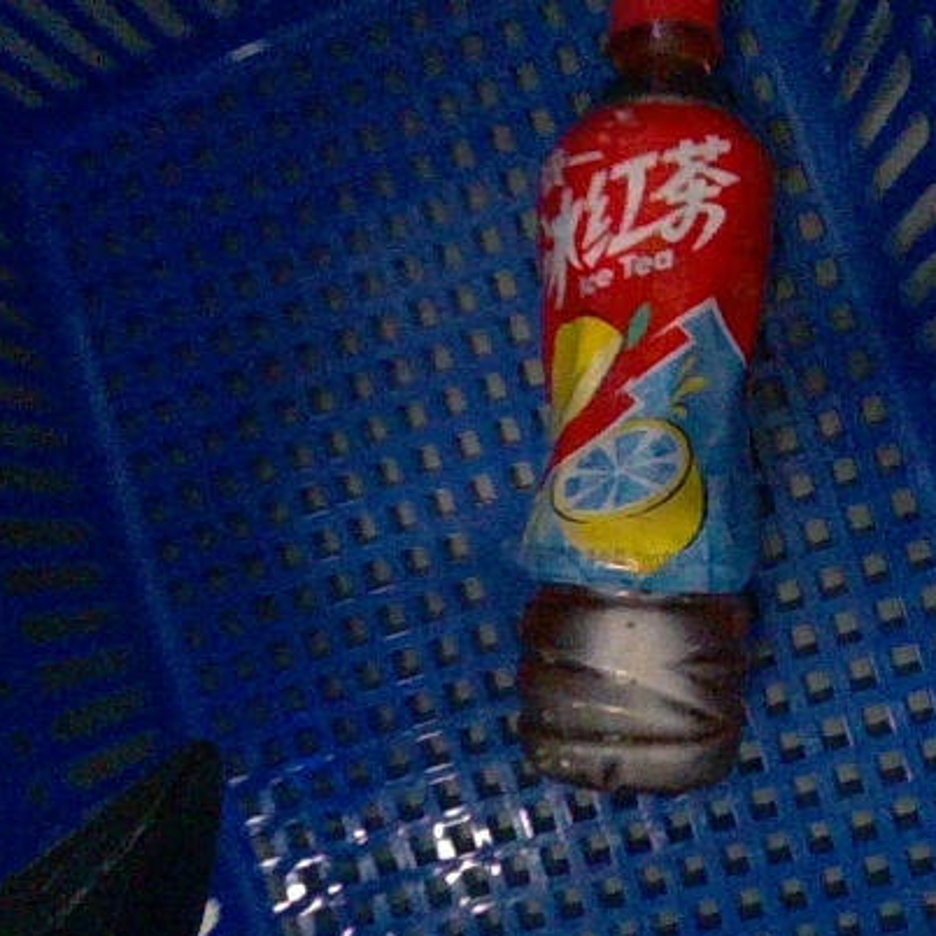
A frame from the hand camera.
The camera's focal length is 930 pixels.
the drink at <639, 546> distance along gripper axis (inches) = 5.3
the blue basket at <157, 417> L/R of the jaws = left
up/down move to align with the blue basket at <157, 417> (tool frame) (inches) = down by 1.7
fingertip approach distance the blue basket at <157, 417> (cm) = 22.5
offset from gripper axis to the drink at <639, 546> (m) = right by 0.023 and down by 0.044
